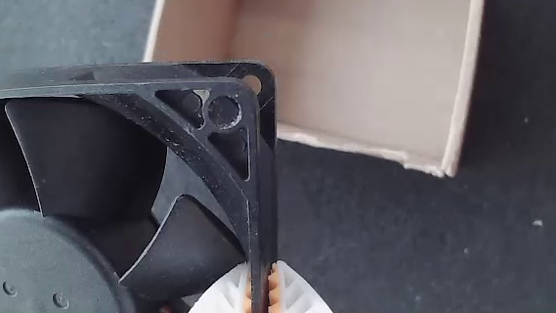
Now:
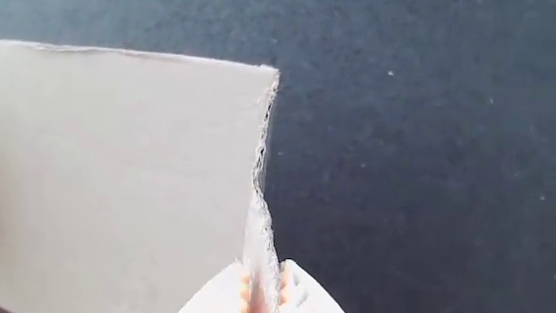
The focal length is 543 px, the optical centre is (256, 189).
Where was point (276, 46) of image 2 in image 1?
out of view
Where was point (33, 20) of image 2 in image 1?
out of view
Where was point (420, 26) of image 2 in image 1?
out of view
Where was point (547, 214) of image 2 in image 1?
out of view
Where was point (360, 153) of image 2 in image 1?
out of view
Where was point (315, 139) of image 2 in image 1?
out of view
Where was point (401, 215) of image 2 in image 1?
out of view
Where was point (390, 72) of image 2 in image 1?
out of view
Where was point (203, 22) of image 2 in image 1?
out of view
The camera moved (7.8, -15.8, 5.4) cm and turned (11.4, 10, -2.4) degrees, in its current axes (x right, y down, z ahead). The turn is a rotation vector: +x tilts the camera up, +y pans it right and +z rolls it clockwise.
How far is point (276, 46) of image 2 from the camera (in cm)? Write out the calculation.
Match in image 1: out of view, so can't triangulate
Depth by eye ≈ 31.2 cm
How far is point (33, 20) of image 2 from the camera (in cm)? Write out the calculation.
Match in image 1: out of view, so can't triangulate
Depth by eye ≈ 36.2 cm
